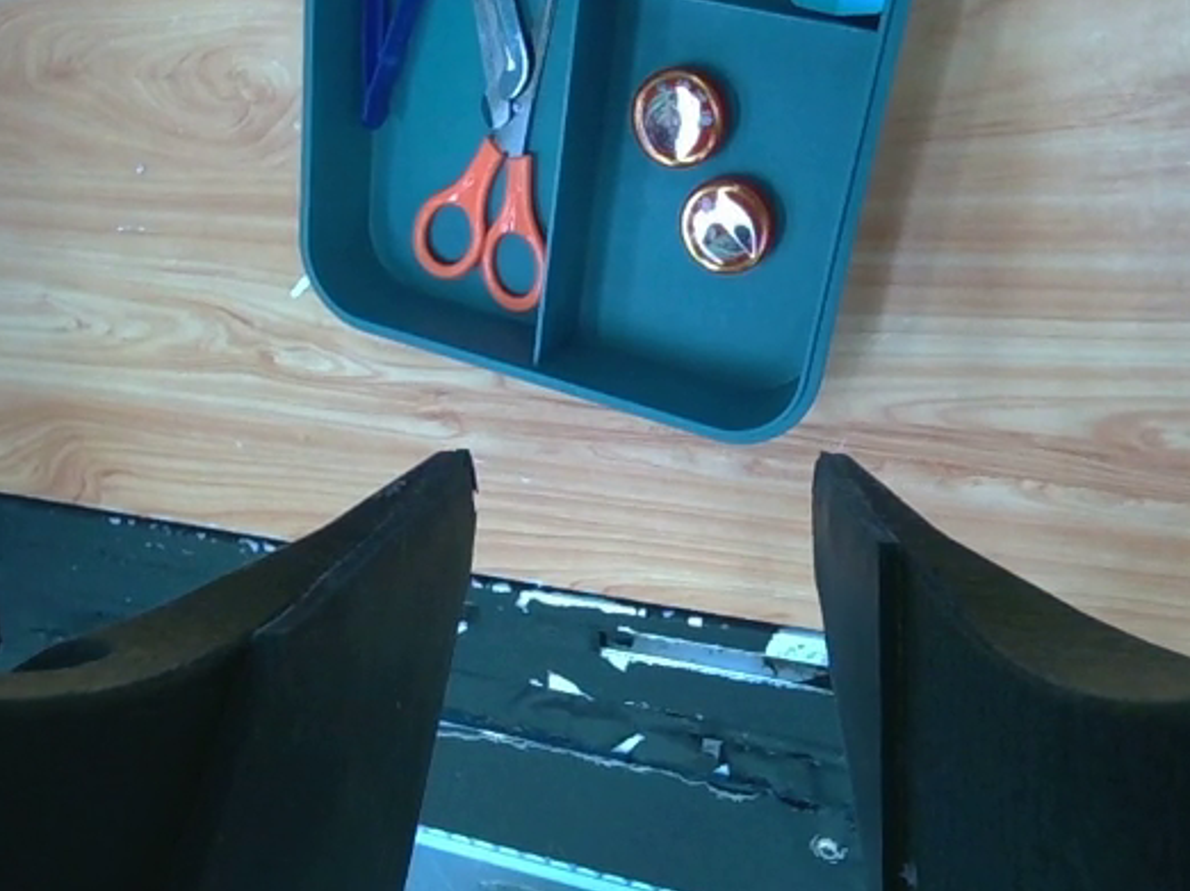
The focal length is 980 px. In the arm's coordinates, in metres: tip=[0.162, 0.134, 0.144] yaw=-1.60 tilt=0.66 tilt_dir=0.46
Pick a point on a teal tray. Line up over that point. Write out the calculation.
Teal tray: pixel (691, 347)
Where the gripper would land: (821, 291)
Gap right in the image ≈ -0.037 m
Gap up in the image ≈ -0.020 m
Image right, in the arm's axes = (cos(yaw), sin(yaw)) = (cos(-1.60), sin(-1.60)) = (-0.029, -1.000)
Image up, in the arm's axes = (-sin(yaw), cos(yaw)) = (1.000, -0.029)
Move = gap right × image right + gap up × image up = -0.037 × (-0.029, -1.000) + (-0.020) × (1.000, -0.029) = (-0.019, 0.038) m
Goal = tip + move = (0.162, 0.134) + (-0.019, 0.038) = (0.143, 0.172) m
Distance to move = √((-0.019)² + 0.038²) = 0.042 m
Lined up already (within 0.02 m)? 0.042 ≥ 0.02, so no
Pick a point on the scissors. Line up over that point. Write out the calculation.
Scissors: pixel (504, 146)
Where the gripper would land: (821, 291)
Gap right in the image ≈ -0.093 m
Gap up in the image ≈ 0.035 m
Image right, in the arm's axes = (cos(yaw), sin(yaw)) = (cos(-1.60), sin(-1.60)) = (-0.029, -1.000)
Image up, in the arm's axes = (-sin(yaw), cos(yaw)) = (1.000, -0.029)
Move = gap right × image right + gap up × image up = -0.093 × (-0.029, -1.000) + 0.035 × (1.000, -0.029) = (0.038, 0.092) m
Goal = tip + move = (0.162, 0.134) + (0.038, 0.092) = (0.200, 0.226) m
Distance to move = √(0.038² + 0.092²) = 0.100 m
Lined up already (within 0.02 m)? 0.100 ≥ 0.02, so no
